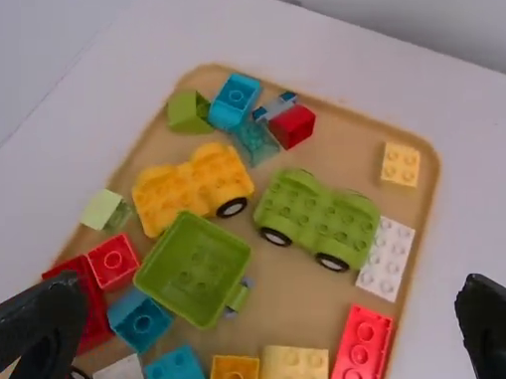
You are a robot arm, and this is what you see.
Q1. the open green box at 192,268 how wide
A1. 7.9 cm

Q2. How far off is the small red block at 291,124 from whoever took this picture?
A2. 35.4 cm

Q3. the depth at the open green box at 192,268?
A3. 29.9 cm

